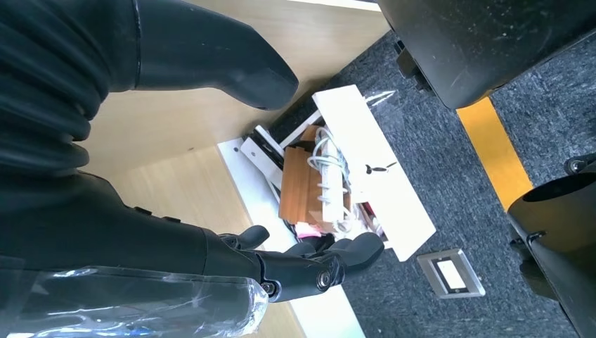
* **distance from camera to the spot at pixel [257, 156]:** 68.7 cm.
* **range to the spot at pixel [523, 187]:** 54.3 cm.
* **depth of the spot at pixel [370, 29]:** 53.6 cm.
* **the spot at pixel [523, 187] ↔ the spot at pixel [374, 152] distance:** 27.4 cm.
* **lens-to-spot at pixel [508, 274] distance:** 60.2 cm.
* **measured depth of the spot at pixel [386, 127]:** 66.6 cm.
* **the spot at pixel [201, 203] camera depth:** 67.3 cm.
